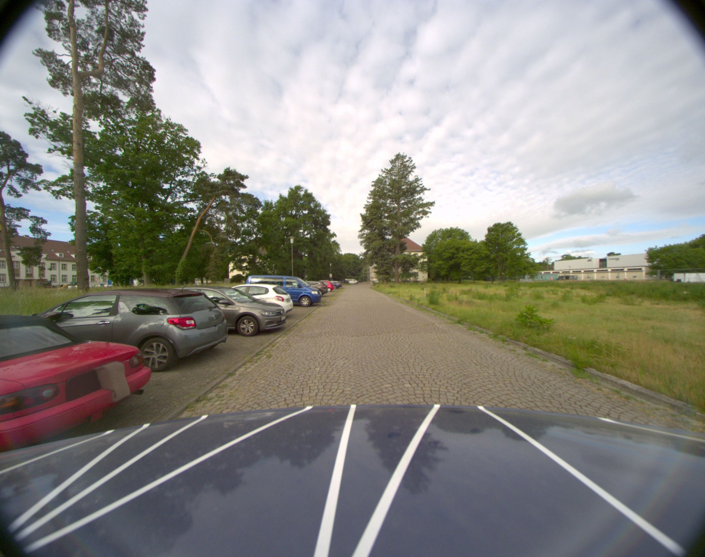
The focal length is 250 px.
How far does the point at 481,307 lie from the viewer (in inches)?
463

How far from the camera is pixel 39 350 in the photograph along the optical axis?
2.87 meters

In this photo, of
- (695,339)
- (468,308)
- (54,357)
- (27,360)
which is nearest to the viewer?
(27,360)

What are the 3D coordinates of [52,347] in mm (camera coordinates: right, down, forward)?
(-3598, 790, 2957)

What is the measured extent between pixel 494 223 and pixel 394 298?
1345 inches

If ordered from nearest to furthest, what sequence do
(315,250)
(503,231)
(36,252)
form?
(36,252)
(503,231)
(315,250)

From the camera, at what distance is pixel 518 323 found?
21.4 feet

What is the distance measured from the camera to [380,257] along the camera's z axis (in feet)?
184

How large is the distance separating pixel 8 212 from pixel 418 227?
6185 cm

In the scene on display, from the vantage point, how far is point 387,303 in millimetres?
16517

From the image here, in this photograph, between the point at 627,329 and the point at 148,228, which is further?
the point at 148,228

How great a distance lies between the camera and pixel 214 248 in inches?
1595

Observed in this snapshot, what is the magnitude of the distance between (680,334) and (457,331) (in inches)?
219

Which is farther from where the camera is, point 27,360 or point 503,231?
point 503,231

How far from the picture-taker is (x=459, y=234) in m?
74.1

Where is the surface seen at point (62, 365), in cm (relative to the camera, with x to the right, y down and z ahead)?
(-314, 91, 267)

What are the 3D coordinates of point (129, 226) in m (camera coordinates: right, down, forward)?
(-31.64, -7.66, 34.96)

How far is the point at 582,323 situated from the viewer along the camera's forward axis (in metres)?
7.96

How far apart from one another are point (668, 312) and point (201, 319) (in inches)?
659

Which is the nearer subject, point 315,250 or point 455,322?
point 455,322

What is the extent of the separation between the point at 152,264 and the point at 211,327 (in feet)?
133

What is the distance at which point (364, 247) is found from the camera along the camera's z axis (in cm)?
6375

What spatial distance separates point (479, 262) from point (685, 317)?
41.9 meters
